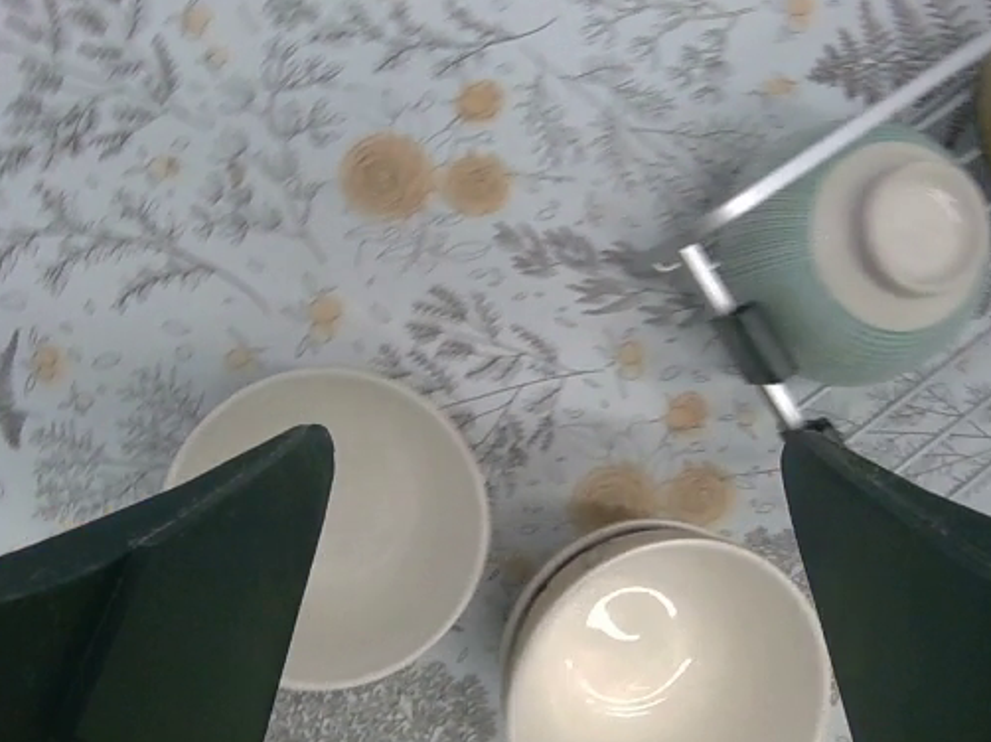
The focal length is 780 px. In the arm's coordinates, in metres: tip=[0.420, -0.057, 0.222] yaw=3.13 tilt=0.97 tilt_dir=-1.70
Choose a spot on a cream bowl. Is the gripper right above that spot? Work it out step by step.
Cream bowl: at (668, 691)
Going straight down, the gripper lands at: (480, 431)
Offset right in the picture ≈ 0.076 m
Offset up in the picture ≈ -0.107 m
Picture right, in the arm's axes = (cos(yaw), sin(yaw)) = (cos(3.13), sin(3.13)) = (-1.000, 0.012)
Picture up, in the arm's axes = (-sin(yaw), cos(yaw)) = (-0.012, -1.000)
Move = offset right × picture right + offset up × picture up = 0.076 × (-1.000, 0.012) + (-0.107) × (-0.012, -1.000) = (-0.075, 0.108) m
New position = tip + move = (0.420, -0.057) + (-0.075, 0.108) = (0.345, 0.051) m
Distance to move = √((-0.075)² + 0.108²) = 0.131 m
Lined up (within 0.02 m)? 0.131 ≥ 0.02, so no
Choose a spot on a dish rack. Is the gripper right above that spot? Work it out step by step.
Dish rack: at (940, 115)
Going straight down, the gripper lands at: (480, 431)
Offset right in the picture ≈ 0.227 m
Offset up in the picture ≈ 0.160 m
Picture right, in the arm's axes = (cos(yaw), sin(yaw)) = (cos(3.13), sin(3.13)) = (-1.000, 0.012)
Picture up, in the arm's axes = (-sin(yaw), cos(yaw)) = (-0.012, -1.000)
Move = offset right × picture right + offset up × picture up = 0.227 × (-1.000, 0.012) + 0.160 × (-0.012, -1.000) = (-0.229, -0.157) m
New position = tip + move = (0.420, -0.057) + (-0.229, -0.157) = (0.191, -0.214) m
Distance to move = √((-0.229)² + (-0.157)²) = 0.278 m
Lined up (within 0.02 m)? 0.278 ≥ 0.02, so no
